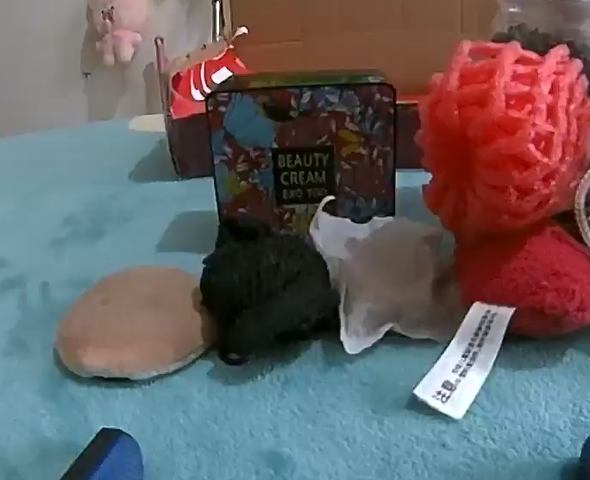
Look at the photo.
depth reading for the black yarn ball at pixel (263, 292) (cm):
13.7
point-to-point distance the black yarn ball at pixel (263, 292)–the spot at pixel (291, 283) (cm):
0.8
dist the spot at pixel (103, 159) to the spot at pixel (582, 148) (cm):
33.3
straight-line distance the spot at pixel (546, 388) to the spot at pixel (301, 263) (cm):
7.4
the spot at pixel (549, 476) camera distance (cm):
9.6
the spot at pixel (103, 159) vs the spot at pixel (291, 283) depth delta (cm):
23.8
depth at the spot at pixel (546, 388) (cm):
12.2
